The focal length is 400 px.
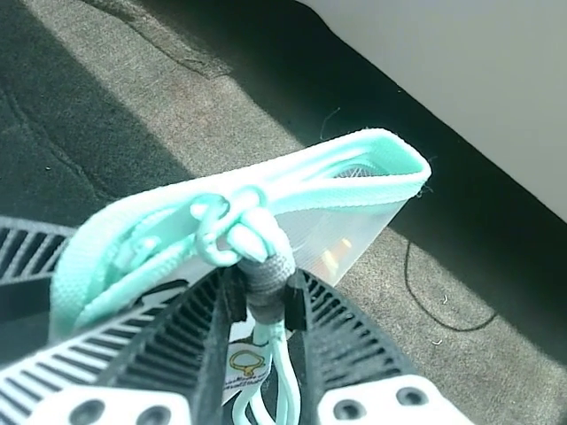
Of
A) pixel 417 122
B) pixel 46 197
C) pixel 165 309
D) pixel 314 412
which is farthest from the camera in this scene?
pixel 417 122

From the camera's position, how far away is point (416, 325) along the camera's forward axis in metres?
0.335

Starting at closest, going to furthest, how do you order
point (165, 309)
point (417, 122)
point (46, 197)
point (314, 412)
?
point (314, 412) → point (165, 309) → point (46, 197) → point (417, 122)

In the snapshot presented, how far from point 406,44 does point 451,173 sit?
0.140 meters

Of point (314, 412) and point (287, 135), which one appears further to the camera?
point (287, 135)

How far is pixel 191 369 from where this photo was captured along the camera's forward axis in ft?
0.286

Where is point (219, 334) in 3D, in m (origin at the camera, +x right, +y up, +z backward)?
(-0.015, -0.033, -0.102)

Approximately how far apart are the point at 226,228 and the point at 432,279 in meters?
0.286

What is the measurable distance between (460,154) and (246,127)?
22.1 centimetres

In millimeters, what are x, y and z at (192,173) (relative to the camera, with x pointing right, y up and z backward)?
(-75, 28, -347)

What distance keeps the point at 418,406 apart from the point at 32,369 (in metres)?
0.075

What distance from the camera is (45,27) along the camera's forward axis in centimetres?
38.4

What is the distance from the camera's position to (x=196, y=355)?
0.299 ft

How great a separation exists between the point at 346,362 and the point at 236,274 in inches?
1.74

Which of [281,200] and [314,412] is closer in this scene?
[314,412]

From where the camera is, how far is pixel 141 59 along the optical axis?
388 mm

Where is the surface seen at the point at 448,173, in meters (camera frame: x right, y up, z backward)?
(0.170, 0.033, -0.406)

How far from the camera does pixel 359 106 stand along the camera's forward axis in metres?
0.424

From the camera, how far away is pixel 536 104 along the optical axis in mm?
354

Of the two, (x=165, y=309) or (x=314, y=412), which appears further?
(x=165, y=309)

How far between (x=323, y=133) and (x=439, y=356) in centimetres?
22.5

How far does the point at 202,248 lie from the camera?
114mm

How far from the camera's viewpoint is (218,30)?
432mm
